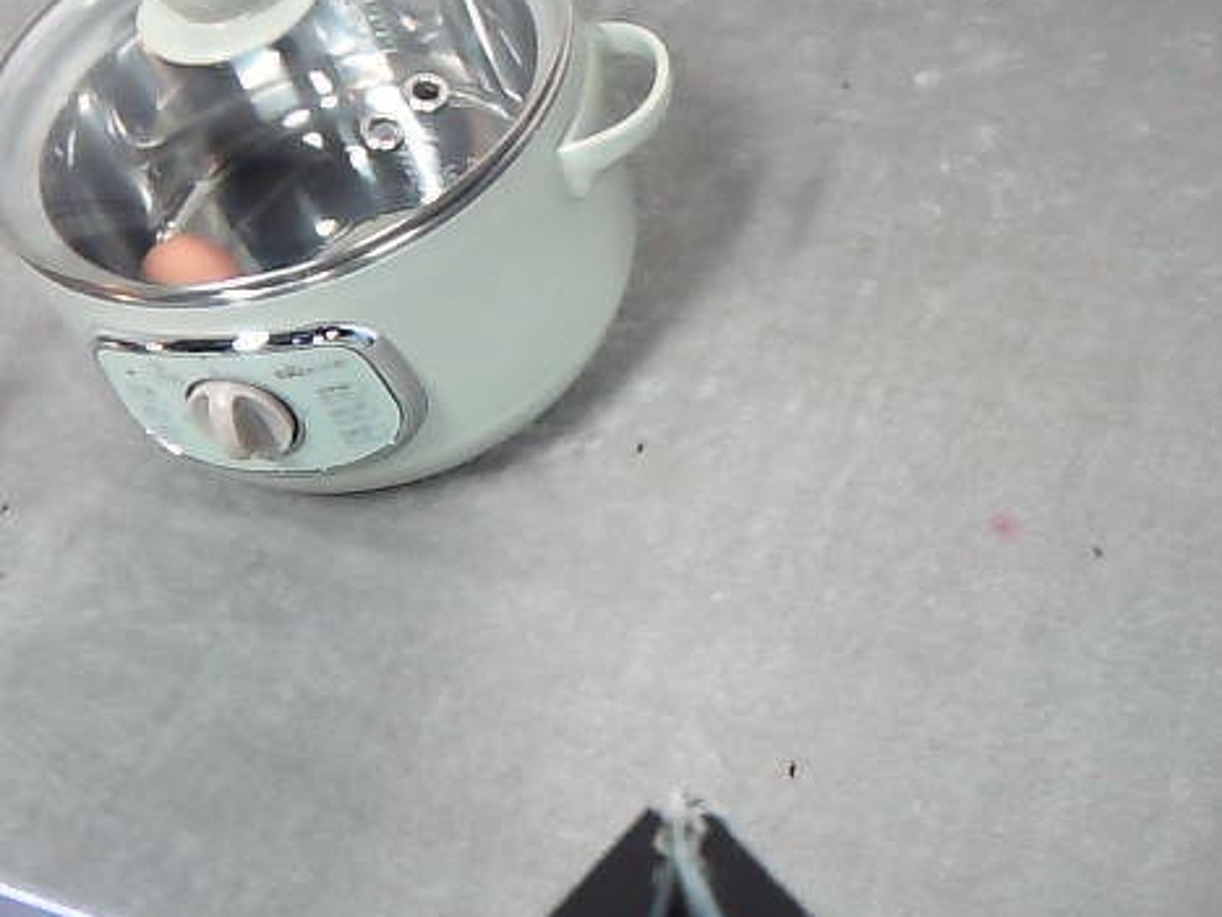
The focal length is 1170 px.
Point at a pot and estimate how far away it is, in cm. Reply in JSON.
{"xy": [353, 325], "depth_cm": 41.7}
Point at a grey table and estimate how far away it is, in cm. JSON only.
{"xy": [1009, 505], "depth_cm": 47.2}
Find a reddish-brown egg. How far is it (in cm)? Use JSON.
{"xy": [194, 257], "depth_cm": 50.5}
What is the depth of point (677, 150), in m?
0.593
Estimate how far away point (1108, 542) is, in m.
0.458
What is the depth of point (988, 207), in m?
0.546
